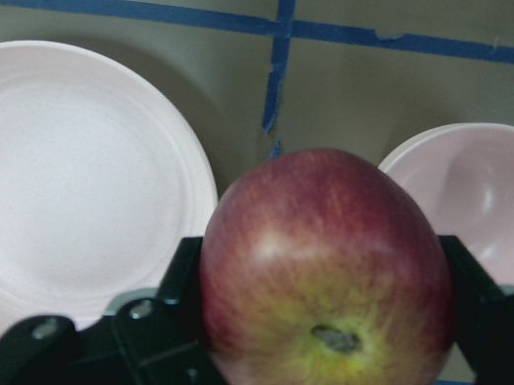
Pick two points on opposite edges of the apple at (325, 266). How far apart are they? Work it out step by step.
Actual size ≈ 6.7 cm
Opposite edges: (200, 266), (447, 266)
Size in pixels = 447 − 200 = 247 px
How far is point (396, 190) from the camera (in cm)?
13.6
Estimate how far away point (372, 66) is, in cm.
27.9
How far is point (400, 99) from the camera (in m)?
0.28
